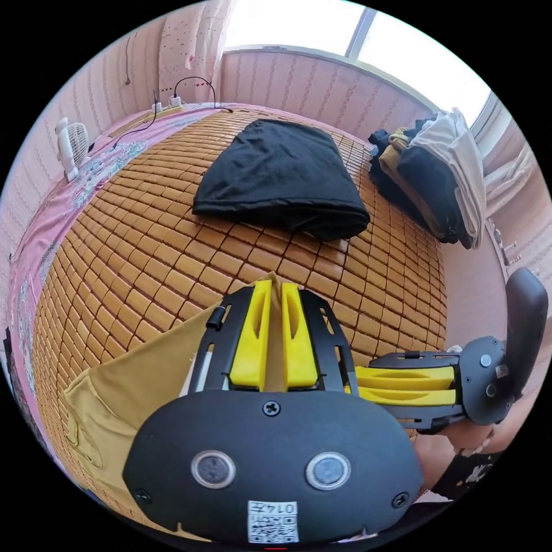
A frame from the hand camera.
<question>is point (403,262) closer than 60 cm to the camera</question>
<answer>Yep.</answer>
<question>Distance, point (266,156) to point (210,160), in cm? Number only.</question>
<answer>12.7</answer>
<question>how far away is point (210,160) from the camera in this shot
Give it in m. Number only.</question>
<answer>0.248</answer>
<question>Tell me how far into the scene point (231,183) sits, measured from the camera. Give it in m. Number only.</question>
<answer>0.183</answer>
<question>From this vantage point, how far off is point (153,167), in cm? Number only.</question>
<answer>22.7</answer>
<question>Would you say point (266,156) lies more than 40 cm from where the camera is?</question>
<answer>Nope.</answer>
